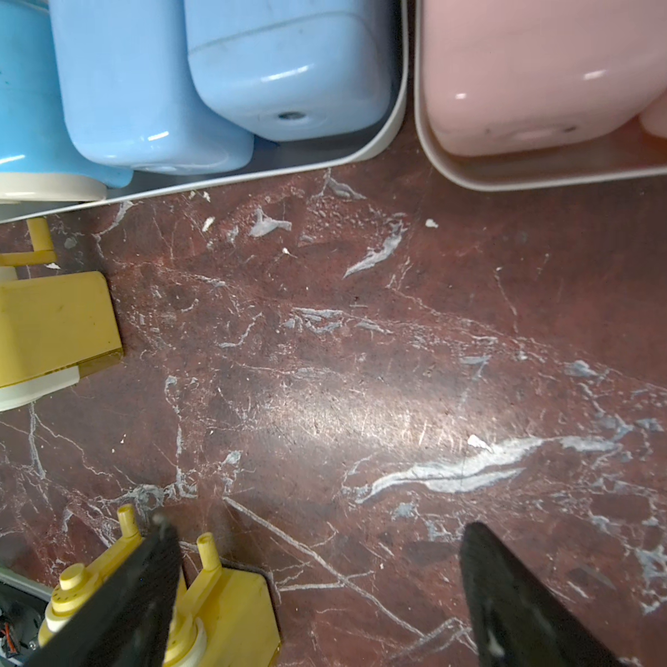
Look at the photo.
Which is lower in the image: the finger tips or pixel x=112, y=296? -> The finger tips are lower in the image.
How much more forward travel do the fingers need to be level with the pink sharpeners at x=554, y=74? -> Around 3.1 centimetres forward.
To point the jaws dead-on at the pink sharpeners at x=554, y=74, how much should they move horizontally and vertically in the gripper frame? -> The offset is 5.0 centimetres right and 9.7 centimetres up.
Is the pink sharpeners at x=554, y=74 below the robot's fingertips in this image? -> No.
